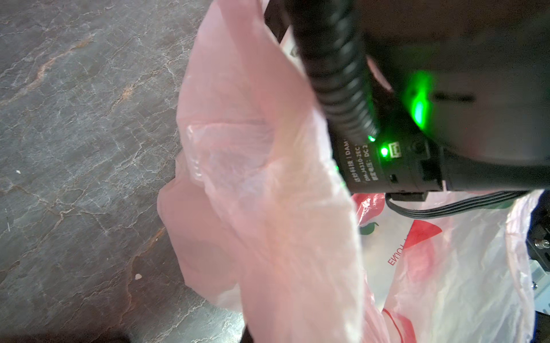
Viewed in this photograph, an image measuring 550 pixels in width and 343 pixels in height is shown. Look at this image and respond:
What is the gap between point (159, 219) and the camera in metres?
0.224

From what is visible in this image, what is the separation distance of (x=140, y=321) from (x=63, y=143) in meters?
0.215

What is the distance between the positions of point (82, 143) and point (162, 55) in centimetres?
14.9

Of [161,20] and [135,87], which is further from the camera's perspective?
[161,20]

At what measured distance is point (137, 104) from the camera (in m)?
0.254

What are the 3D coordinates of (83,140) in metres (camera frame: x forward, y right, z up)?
(0.238, -0.233, 0.034)

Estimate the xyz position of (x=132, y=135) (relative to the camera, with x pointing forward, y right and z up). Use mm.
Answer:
(244, -178, 41)

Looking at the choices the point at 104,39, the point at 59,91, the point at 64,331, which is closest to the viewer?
the point at 64,331

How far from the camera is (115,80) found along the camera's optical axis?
260 mm

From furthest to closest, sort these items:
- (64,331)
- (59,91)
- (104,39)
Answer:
(104,39)
(59,91)
(64,331)

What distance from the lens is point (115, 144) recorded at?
240mm

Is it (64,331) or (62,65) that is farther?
(62,65)

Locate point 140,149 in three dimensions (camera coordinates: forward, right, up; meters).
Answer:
(0.241, -0.165, 0.024)

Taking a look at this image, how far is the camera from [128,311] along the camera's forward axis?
0.200 metres

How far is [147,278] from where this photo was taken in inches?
8.21

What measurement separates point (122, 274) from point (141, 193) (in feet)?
0.272

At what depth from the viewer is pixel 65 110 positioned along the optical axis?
0.244 metres

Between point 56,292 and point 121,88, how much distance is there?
0.751ft

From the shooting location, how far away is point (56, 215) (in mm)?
216

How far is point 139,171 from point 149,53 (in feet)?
0.530

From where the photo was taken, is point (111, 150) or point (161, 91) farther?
point (161, 91)

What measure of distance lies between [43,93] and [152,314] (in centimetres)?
29.1

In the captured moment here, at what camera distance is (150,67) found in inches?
10.58
